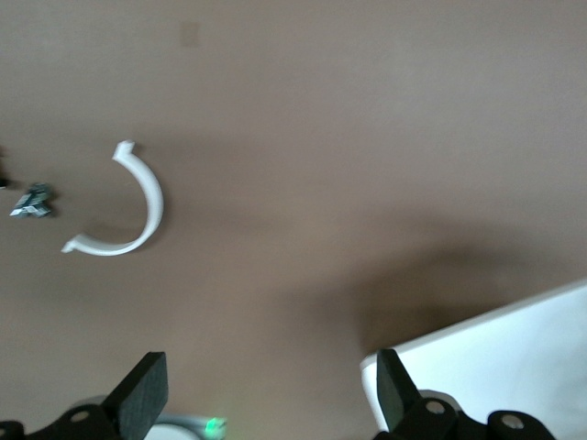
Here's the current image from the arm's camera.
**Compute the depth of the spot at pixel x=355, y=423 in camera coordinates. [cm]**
67.3 cm

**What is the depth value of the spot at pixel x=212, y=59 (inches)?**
18.2 in

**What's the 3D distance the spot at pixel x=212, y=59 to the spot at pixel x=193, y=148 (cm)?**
12.0 cm

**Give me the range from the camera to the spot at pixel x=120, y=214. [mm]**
530 mm

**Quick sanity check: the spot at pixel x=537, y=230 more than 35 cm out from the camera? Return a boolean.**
true

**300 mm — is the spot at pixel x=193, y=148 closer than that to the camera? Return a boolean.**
false

